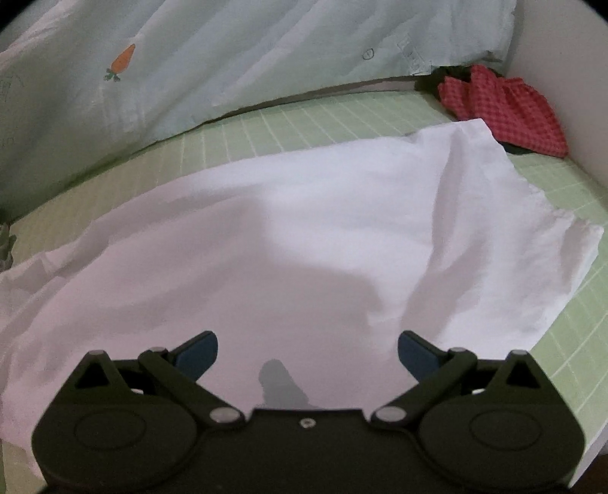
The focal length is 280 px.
Between the crumpled white cloth garment at x=304, y=236 and pixel x=221, y=76, how far is it, in inches?
12.3

Camera-to-crumpled white cloth garment at x=304, y=236 range, in inches?
10.3

What distance is there between the pale blue carrot-printed quilt at x=228, y=57 and pixel x=543, y=359, in inches?
21.2

How far does the camera sit from pixel x=543, y=359, in inches?
7.0

